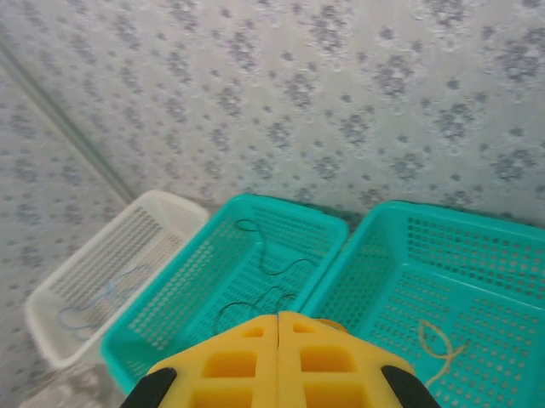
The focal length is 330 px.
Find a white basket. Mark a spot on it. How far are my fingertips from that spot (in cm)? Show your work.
Where the fingertips would meet: at (277, 330), depth ≈ 9.3 cm
White basket: at (78, 302), depth ≈ 71.3 cm
Forward = object depth - fingertip depth = 71.3 - 9.3 = 62.0 cm
Right of the fingertips ≈ -42.3 cm
Down from the fingertips ≈ 17.7 cm
Straight-line distance = √(forward² + right² + down²) = √(62.0² + (-42.3)² + 17.7²) = 77.1 cm
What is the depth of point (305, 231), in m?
0.561
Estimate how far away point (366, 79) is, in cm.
37.7
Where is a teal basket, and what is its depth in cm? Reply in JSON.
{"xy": [462, 272], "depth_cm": 46.1}
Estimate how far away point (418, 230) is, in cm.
47.2
